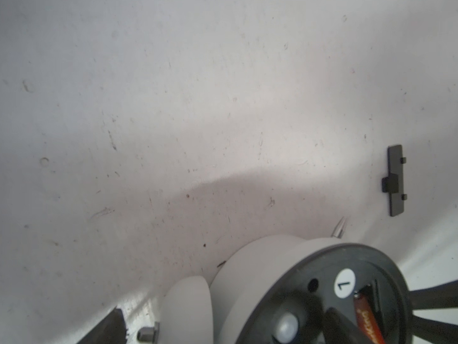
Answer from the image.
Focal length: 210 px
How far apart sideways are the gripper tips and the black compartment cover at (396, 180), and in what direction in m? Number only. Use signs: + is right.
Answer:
+0.166
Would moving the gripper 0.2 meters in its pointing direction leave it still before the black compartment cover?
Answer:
Nope.
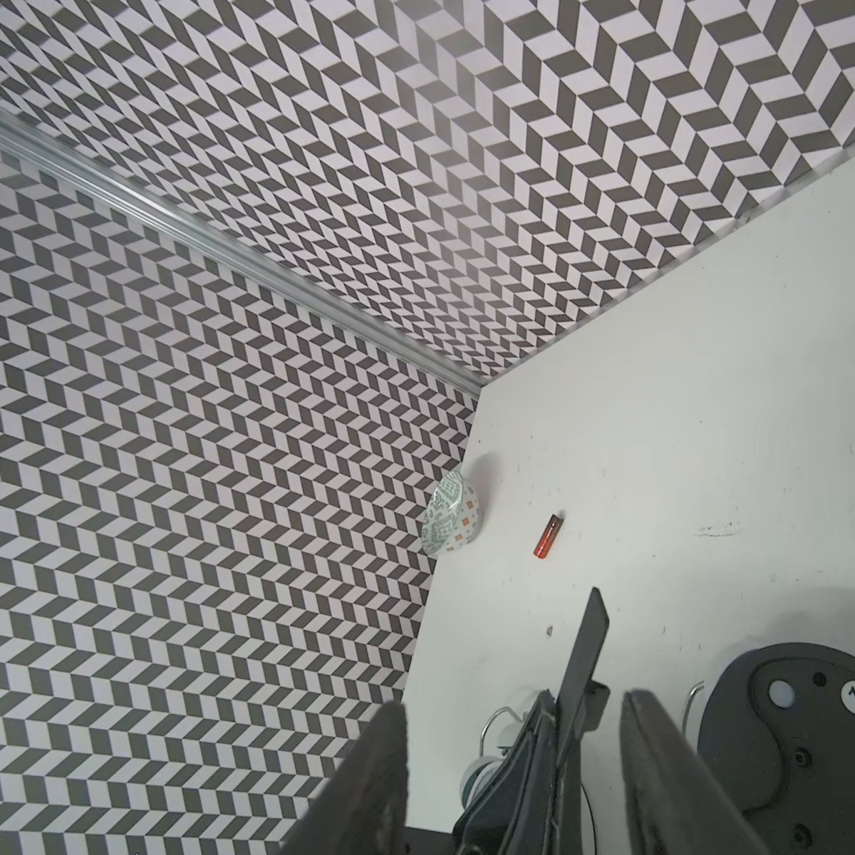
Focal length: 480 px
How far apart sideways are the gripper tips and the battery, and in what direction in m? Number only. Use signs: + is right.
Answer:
+0.069
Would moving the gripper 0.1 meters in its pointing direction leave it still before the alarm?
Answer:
Nope.
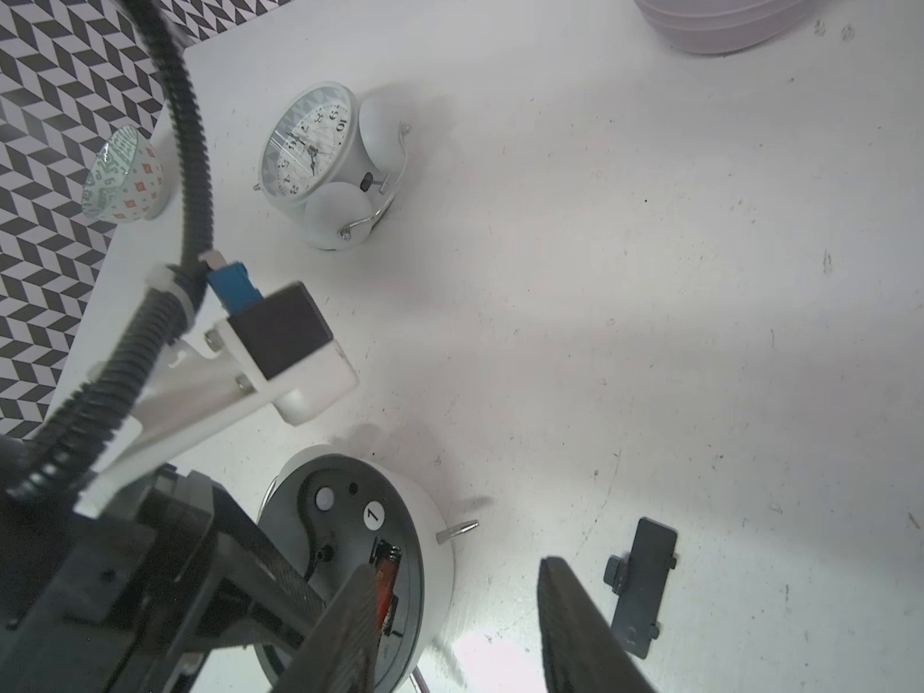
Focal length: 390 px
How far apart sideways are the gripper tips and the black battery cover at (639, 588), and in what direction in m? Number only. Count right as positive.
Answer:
+0.095
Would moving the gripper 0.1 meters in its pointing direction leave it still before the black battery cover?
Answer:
Nope.
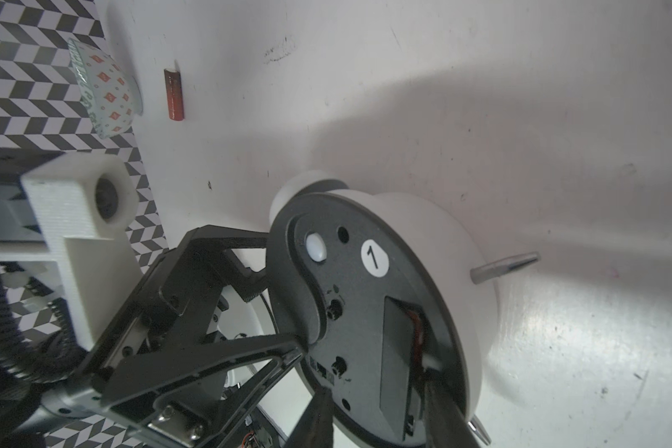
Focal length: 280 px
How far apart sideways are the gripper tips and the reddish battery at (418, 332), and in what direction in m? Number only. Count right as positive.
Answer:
+0.019
